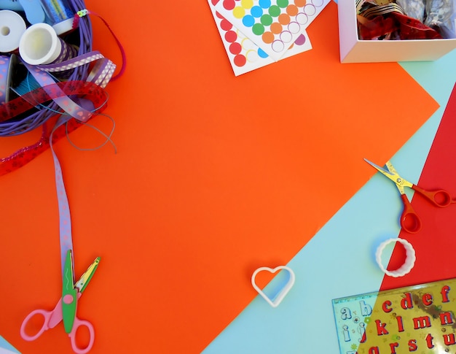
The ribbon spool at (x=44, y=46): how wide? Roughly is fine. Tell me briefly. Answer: Something like 5 cm.
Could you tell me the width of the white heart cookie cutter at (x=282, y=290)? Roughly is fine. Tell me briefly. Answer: 5 cm, roughly.
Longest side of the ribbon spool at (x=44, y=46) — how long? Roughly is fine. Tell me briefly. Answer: Roughly 7 cm.
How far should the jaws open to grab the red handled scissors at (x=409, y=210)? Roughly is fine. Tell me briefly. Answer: Somewhere near 6 cm.
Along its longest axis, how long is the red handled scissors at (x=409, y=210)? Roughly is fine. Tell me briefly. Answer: It comes to about 13 cm.
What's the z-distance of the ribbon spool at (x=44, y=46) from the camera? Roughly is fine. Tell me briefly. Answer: Depth: 63 cm.
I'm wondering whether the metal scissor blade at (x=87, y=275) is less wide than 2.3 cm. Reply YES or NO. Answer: YES
